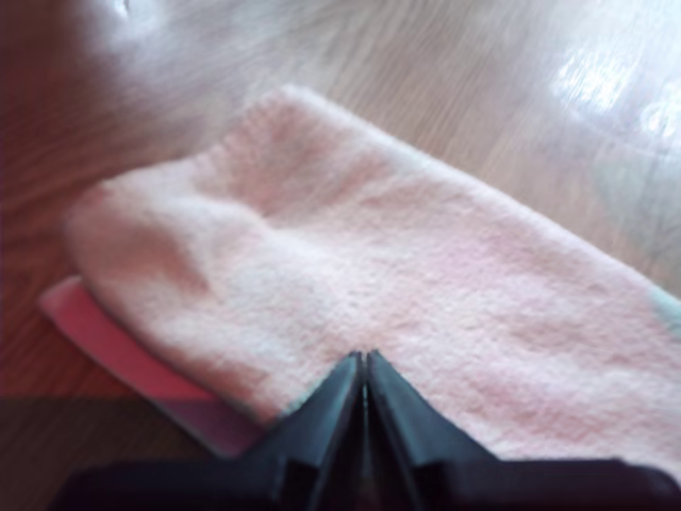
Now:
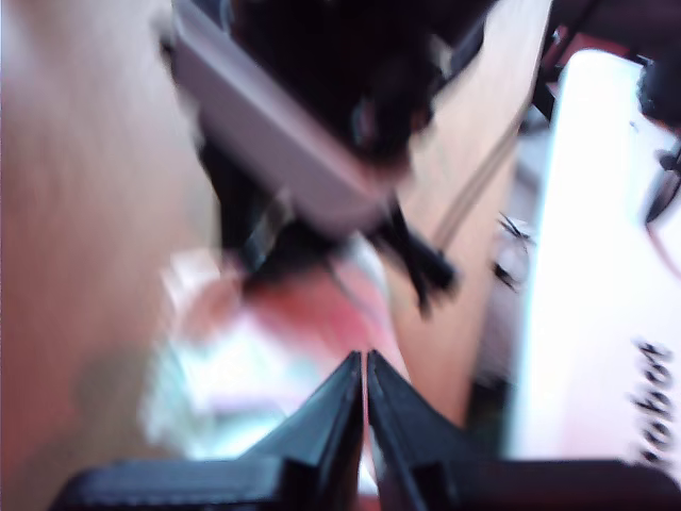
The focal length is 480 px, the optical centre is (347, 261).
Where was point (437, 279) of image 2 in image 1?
moved
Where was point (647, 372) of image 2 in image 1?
out of view
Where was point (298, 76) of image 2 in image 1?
out of view
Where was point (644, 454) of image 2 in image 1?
out of view
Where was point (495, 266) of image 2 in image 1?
out of view
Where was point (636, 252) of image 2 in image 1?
out of view
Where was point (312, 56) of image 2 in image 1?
out of view
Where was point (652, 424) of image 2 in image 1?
out of view
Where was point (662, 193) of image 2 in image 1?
out of view
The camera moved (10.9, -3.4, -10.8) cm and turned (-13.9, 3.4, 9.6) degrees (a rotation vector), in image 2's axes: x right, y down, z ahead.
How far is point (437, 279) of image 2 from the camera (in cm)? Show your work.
Same point in image 1: it moved, so can't triangulate
Depth by eye ≈ 20.9 cm
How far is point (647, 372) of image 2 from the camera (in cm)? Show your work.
Same point in image 1: out of view, so can't triangulate
Depth by eye ≈ 28.5 cm
